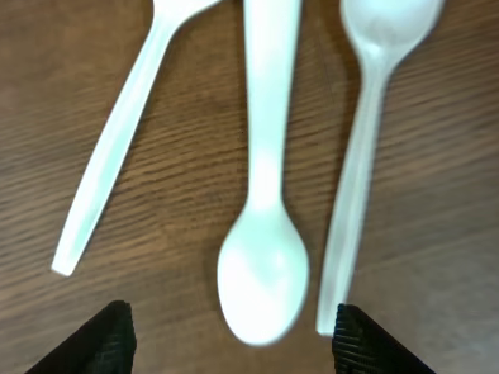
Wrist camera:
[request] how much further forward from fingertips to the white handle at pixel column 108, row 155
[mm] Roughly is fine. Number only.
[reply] 70
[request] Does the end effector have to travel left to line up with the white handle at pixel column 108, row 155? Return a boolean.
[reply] true
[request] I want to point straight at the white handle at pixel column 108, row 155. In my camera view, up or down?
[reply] up
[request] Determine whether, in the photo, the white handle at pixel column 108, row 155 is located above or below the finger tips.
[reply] above
